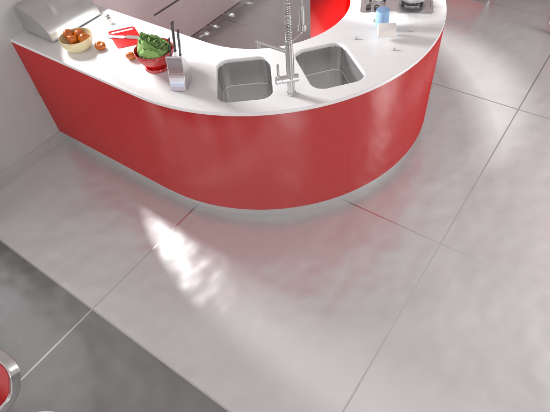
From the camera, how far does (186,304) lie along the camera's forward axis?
2.77 metres

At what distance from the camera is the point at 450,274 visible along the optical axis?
9.10 ft

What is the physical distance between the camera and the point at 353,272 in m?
2.83

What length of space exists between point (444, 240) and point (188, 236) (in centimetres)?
161

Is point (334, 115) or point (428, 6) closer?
point (334, 115)

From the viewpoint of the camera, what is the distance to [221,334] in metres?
2.63

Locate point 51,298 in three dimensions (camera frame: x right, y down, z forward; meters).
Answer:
(-1.34, 0.56, 2.86)

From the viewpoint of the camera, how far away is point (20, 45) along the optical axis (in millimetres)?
3111

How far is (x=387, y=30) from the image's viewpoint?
2.75 metres

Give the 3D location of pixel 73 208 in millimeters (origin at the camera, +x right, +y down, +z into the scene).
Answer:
(-1404, 21, 3317)

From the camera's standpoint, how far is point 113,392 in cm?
246

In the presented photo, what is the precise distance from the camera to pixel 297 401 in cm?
237

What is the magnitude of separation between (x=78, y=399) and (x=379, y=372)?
1.56m

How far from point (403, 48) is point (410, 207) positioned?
100 cm

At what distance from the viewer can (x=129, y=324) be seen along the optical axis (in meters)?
2.71

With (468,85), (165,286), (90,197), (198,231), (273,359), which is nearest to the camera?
(273,359)

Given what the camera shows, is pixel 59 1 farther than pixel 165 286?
Yes

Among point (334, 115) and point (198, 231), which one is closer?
point (334, 115)

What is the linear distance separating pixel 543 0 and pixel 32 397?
5394 mm

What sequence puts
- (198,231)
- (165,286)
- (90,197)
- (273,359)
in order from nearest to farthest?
1. (273,359)
2. (165,286)
3. (198,231)
4. (90,197)

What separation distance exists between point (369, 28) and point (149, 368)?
2.36m

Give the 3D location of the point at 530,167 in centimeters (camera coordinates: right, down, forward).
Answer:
(175, -26, 327)

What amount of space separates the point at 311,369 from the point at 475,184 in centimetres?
170
